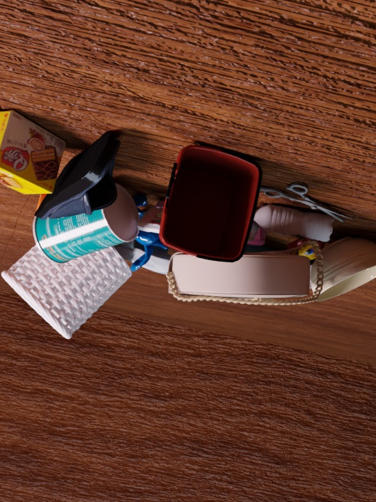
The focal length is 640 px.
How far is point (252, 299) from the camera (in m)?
0.99
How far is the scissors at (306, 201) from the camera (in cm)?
98.4
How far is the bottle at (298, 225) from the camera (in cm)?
103.4
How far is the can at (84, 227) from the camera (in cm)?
106.6
